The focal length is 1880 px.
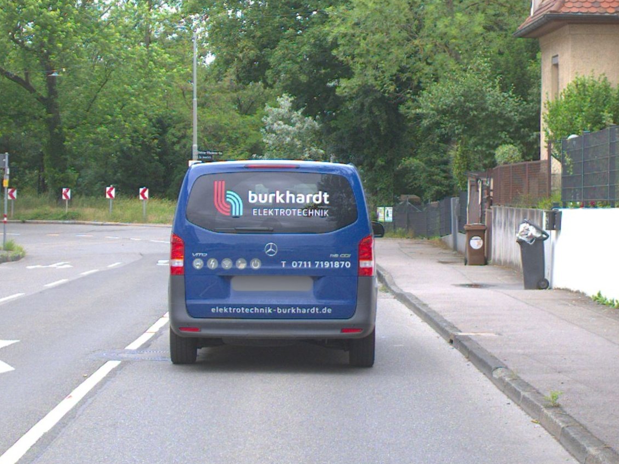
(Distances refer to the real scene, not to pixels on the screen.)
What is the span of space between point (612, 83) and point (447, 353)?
1993 centimetres

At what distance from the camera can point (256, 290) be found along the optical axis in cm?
1574

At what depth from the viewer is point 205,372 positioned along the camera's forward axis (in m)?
16.5

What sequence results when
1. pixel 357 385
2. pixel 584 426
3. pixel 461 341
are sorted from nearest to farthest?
pixel 584 426 < pixel 357 385 < pixel 461 341

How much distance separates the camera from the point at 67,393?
579 inches

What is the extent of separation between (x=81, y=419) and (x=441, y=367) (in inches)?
209

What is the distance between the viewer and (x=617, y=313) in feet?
77.8

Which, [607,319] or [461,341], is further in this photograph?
[607,319]

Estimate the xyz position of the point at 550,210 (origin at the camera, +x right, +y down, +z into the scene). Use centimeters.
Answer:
(433, -39, 3405)

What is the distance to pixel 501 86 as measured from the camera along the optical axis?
4595 cm

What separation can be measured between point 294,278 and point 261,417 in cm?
270

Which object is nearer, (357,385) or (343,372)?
(357,385)

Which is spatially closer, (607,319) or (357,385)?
(357,385)

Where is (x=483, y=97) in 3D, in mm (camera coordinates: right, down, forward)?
(4250, -3272, 46240)

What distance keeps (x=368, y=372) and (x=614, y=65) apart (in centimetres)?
2275

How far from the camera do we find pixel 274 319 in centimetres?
1598

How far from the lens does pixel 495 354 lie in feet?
58.3

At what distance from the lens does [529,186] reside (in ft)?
124

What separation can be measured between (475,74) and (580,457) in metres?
36.7

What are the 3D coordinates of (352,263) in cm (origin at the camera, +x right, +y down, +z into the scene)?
(37, 27, 1593)

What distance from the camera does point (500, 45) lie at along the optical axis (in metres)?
49.6

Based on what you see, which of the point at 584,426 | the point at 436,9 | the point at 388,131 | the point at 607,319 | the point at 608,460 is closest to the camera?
the point at 608,460

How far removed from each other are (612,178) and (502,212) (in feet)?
52.7
